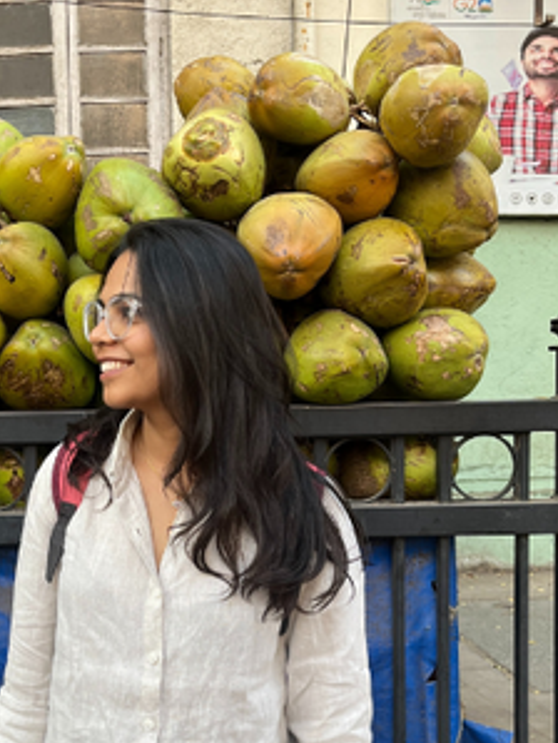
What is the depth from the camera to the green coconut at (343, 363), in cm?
205.7
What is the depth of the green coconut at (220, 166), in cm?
205.5
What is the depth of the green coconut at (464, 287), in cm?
227.0
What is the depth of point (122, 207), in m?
2.082
